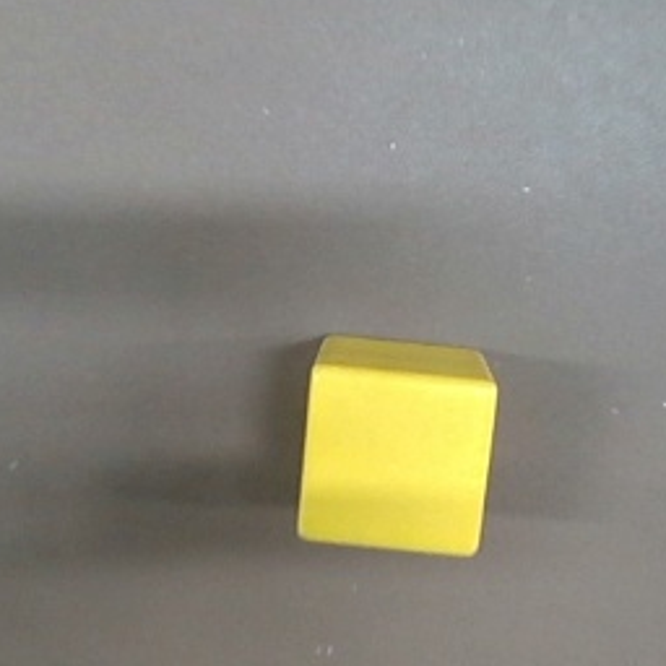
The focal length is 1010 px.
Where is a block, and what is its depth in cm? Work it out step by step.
Position in the image: (401, 443)
Edges: (305, 437), (492, 455)
Apparent span = sqrt((492 - 305)**2 + (455 - 437)**2) = 188 px
True span ~ 5.0 cm
Depth = focal length * true span / apparent span = 1010 * 5.0 / 188 = 26.9 cm
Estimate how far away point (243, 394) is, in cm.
32.2
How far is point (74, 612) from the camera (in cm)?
33.6
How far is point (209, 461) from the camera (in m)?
0.326
